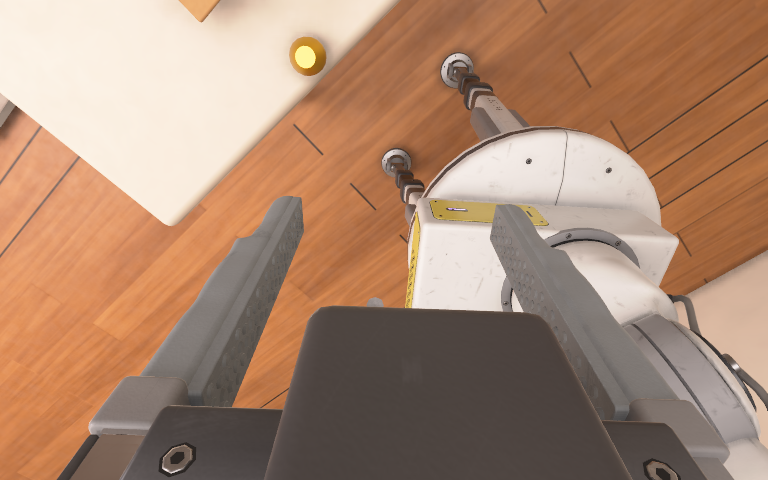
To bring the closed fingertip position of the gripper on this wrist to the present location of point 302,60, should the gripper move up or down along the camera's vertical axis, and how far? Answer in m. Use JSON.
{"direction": "up", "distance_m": 0.167}

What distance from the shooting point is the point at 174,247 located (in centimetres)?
143.7

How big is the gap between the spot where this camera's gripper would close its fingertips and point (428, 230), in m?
0.23

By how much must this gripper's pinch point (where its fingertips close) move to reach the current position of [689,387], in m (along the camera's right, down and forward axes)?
(0.193, 0.105, 0.087)

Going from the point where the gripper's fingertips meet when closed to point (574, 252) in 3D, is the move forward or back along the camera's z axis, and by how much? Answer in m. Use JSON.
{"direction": "forward", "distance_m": 0.214}

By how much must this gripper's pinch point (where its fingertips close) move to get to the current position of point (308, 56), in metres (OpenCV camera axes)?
(-0.080, -0.170, 0.214)

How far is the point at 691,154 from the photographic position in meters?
1.28

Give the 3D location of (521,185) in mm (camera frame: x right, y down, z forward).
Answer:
(164, -65, 467)

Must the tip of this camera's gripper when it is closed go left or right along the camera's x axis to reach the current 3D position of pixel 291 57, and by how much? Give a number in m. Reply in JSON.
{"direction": "left", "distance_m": 0.098}

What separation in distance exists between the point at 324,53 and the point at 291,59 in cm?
3.3

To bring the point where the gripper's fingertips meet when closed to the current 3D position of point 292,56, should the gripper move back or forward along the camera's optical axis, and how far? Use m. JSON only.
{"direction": "forward", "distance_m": 0.218}

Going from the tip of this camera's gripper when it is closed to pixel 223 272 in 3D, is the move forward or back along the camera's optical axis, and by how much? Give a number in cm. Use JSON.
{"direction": "back", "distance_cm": 5.7}

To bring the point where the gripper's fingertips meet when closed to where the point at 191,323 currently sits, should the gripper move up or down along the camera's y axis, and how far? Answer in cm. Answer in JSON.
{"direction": "down", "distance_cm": 2.9}

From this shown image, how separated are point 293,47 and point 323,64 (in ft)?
0.10

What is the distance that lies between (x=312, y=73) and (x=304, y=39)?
31 millimetres

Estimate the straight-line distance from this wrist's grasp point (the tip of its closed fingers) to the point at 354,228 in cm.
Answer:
124.0

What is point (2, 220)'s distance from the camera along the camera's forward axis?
138.7 centimetres

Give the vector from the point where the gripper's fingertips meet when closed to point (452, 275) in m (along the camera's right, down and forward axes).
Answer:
(0.068, 0.048, 0.256)

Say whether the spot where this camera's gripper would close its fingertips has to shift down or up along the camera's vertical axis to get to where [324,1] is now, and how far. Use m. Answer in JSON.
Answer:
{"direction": "up", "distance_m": 0.222}

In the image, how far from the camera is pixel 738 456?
0.792ft
